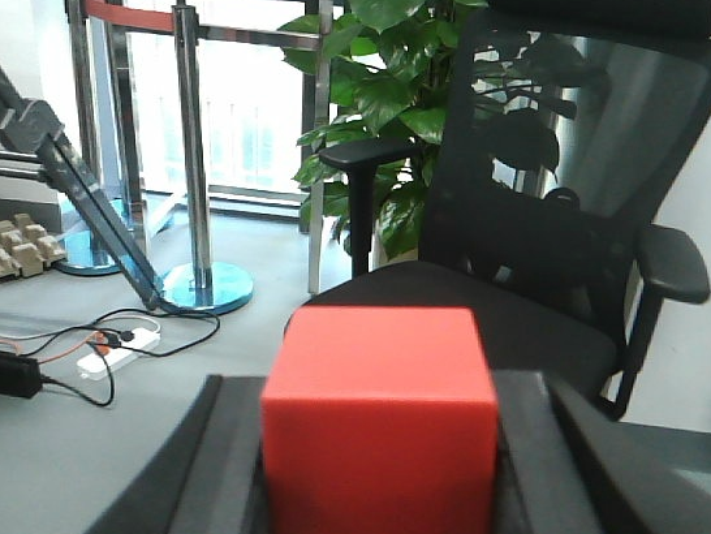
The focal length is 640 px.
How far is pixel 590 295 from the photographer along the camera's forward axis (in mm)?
1172

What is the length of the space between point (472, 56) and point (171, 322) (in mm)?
1157

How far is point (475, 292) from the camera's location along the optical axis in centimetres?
124.1

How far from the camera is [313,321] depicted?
0.098 m

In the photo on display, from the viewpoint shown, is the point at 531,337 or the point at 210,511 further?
the point at 531,337

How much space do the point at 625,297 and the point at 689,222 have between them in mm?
227

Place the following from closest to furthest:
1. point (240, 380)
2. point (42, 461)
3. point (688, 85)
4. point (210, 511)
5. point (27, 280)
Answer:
point (210, 511)
point (240, 380)
point (688, 85)
point (42, 461)
point (27, 280)

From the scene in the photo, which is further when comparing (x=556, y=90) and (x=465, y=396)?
(x=556, y=90)

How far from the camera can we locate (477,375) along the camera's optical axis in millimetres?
86

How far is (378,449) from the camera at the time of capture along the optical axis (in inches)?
3.28

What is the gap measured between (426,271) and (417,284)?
0.229 feet

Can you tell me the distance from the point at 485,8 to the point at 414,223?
1.890 feet

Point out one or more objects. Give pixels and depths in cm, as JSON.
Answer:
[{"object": "red block", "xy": [379, 410], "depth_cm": 8.1}]

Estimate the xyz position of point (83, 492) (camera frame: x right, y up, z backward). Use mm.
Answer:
(-537, -448, -1315)

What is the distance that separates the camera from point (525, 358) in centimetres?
104.1

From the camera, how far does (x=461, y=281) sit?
128.3 cm

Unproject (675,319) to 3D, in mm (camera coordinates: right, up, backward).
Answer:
(647, -107, -1295)

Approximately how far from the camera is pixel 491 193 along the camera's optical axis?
1.256 m
